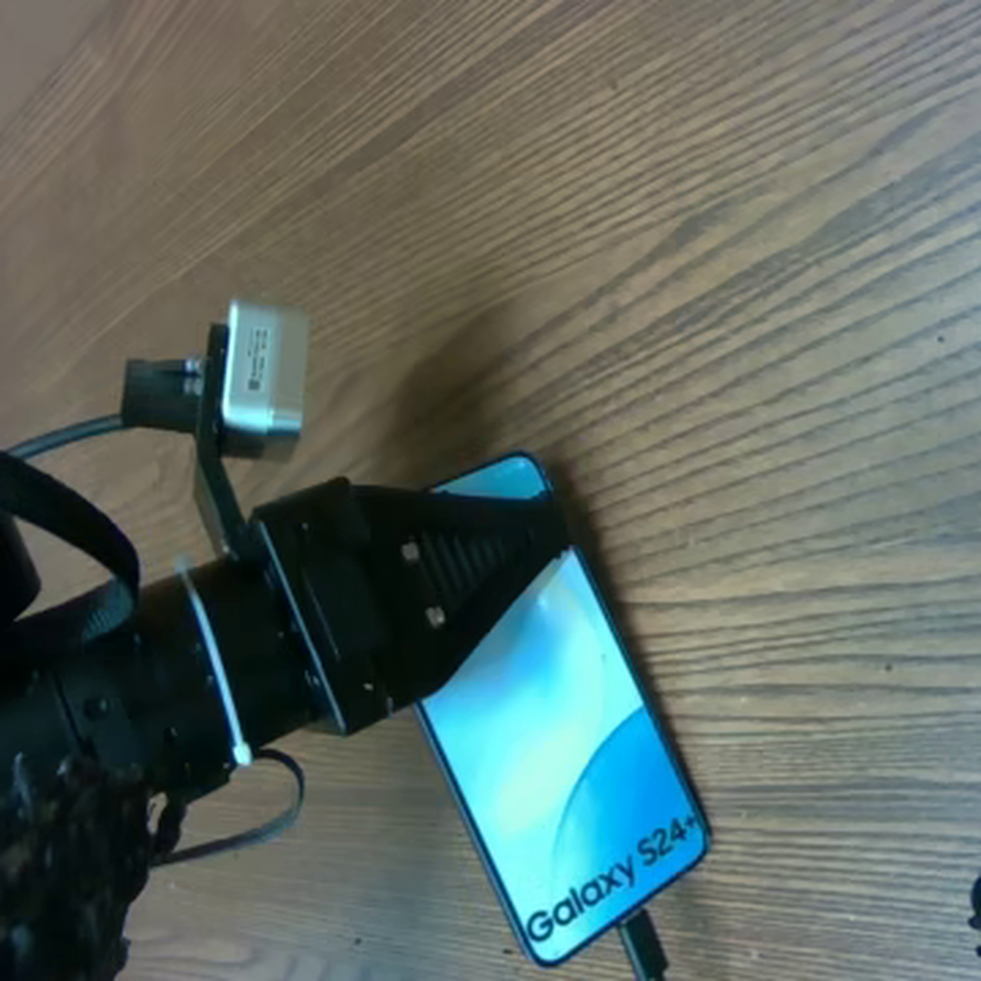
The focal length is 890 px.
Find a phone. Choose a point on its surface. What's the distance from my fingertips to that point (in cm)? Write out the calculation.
Where the fingertips would meet: pixel (578, 811), depth ~ 9.5 cm
Phone: pixel (549, 739), depth ~ 30.4 cm
Forward = object depth - fingertip depth = 30.4 - 9.5 = 20.9 cm
Right of the fingertips ~ -1.1 cm
Down from the fingertips ~ 5.2 cm
Total distance = sqrt(forward**2 + right**2 + down**2) = sqrt(20.9**2 + (-1.1)**2 + 5.2**2) = 21.6 cm
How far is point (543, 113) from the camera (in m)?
0.329
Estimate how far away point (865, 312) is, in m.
0.267
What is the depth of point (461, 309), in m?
0.363
